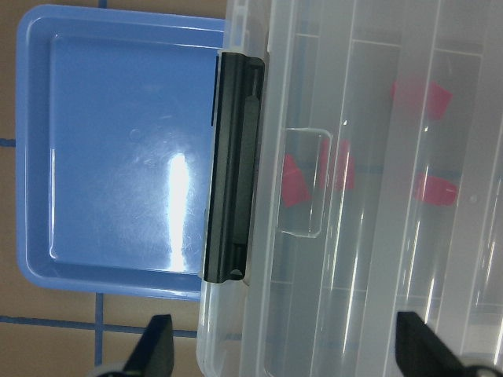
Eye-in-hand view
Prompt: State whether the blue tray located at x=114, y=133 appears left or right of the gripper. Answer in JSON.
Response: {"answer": "left"}

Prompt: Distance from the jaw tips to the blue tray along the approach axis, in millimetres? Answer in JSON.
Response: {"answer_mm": 296}

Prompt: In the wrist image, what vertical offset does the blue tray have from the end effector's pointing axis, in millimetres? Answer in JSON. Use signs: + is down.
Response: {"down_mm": -93}

